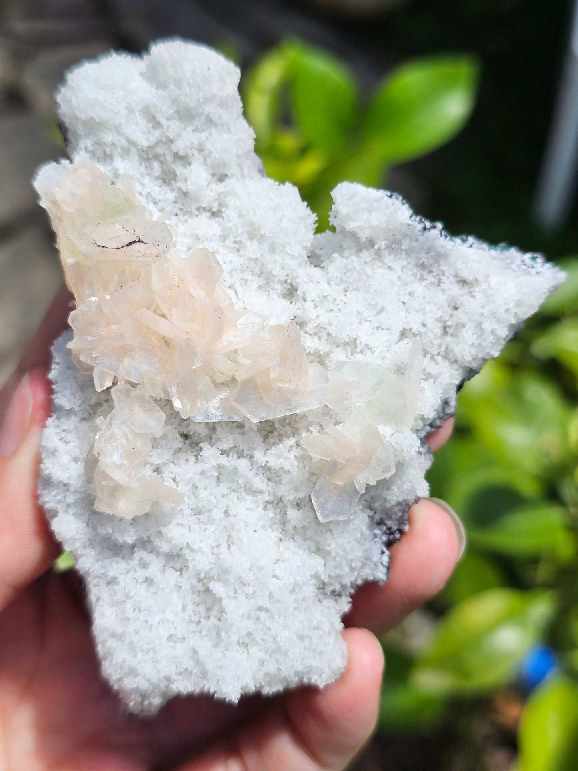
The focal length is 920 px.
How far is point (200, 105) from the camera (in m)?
0.172
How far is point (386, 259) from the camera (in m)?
0.176
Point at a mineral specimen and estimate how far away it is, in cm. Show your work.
Position in the image: (240, 379)
Endpoints: (231, 64), (253, 688)
Apparent span = √((253 - 231)² + (688 - 64)²) = 624 px
True span ≈ 11.7 cm
Distance from the camera = focal length × true span / apparent span = 920 × 11.7 / 624 = 17.2 cm
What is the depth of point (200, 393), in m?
0.167
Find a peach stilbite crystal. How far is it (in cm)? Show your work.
Position in the image: (161, 335)
Endpoints: (72, 166), (207, 419)
Apparent span = √((207 - 72)² + (419 - 166)²) = 287 px
True span ≈ 5.2 cm
Distance from the camera = focal length × true span / apparent span = 920 × 5.2 / 287 = 16.7 cm
